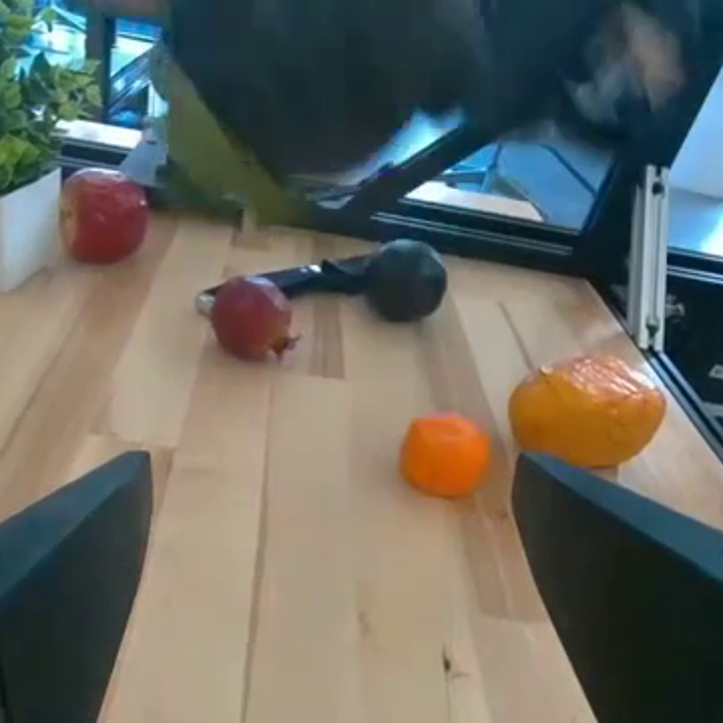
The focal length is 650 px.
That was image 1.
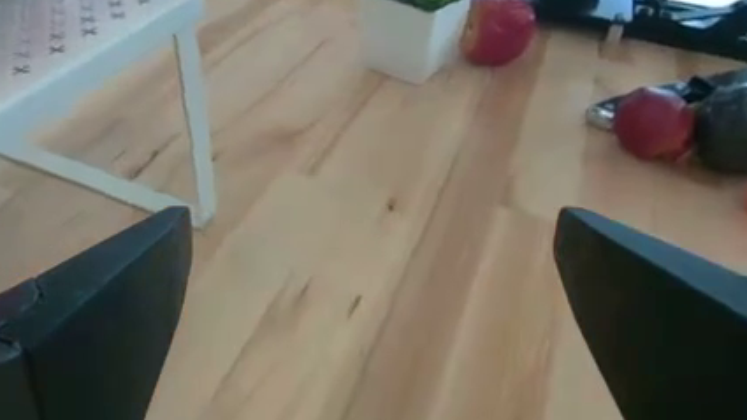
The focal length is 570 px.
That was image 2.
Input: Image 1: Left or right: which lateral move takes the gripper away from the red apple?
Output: right
